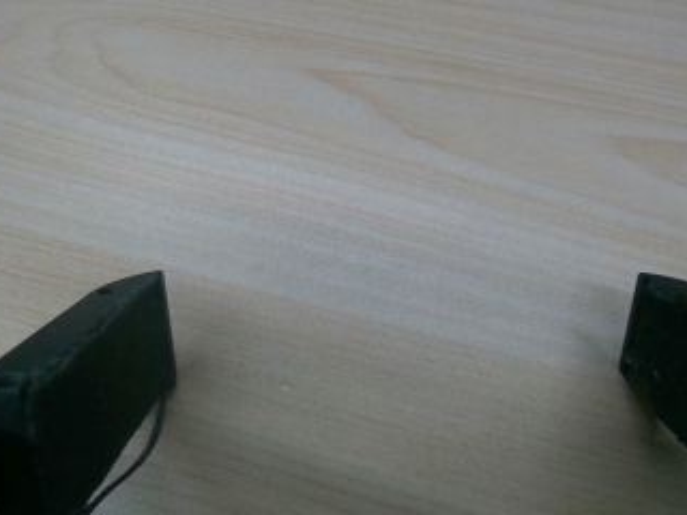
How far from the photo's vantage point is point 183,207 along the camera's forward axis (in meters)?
0.117

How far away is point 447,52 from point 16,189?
0.414ft

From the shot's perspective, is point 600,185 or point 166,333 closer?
point 166,333

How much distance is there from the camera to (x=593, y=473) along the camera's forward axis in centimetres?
8.8

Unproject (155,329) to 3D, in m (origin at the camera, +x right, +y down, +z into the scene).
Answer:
(-0.030, 0.012, 0.076)

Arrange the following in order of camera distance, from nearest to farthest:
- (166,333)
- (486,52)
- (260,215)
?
(166,333) < (260,215) < (486,52)

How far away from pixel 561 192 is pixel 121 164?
0.377ft

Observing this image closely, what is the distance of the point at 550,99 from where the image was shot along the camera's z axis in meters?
0.131

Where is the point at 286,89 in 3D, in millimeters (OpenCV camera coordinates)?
(-16, -49, 135)

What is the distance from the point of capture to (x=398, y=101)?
13.2 cm

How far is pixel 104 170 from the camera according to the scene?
0.123 metres

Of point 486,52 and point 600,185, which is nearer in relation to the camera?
point 600,185

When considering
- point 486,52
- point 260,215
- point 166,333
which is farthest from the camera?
point 486,52

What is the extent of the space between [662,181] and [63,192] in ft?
0.507

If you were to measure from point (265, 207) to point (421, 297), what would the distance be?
45mm

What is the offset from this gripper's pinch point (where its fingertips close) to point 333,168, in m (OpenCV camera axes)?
(-0.014, -0.032, 0.010)

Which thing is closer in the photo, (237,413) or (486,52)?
(237,413)

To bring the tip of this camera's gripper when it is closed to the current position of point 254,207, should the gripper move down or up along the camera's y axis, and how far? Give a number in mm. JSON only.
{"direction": "up", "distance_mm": 21}

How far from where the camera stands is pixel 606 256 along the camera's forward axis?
0.356 feet

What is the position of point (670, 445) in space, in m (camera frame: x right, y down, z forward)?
(0.065, 0.037, 0.089)

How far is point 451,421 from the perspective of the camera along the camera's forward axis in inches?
3.65

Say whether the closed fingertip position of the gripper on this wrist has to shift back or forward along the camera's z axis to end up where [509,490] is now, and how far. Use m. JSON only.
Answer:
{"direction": "back", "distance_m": 0.025}

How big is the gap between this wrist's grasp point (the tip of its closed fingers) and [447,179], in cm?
3.3

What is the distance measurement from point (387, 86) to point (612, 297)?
3.23 inches

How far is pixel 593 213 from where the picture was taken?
0.114 metres

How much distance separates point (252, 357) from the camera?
9.9 cm

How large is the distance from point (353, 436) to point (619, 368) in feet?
0.190
